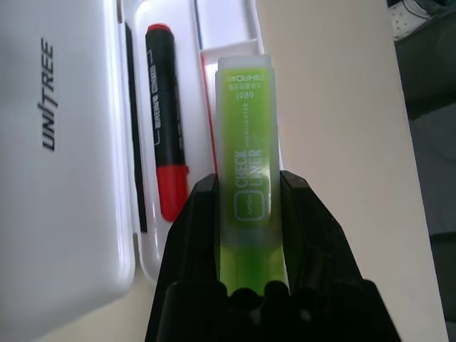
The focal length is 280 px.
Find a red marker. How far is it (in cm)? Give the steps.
Pixel: (169, 158)
Edges: (152, 124), (179, 121)
Size in the image = √((179 − 152)² + (124 − 121)²) = 27 px
Actual size ≈ 1.6 cm
Depth = focal length × actual size / size in the image = 280 × 1.6 / 27 = 16.6 cm
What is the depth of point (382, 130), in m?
0.166
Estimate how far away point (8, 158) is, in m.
0.104
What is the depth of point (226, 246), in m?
0.104
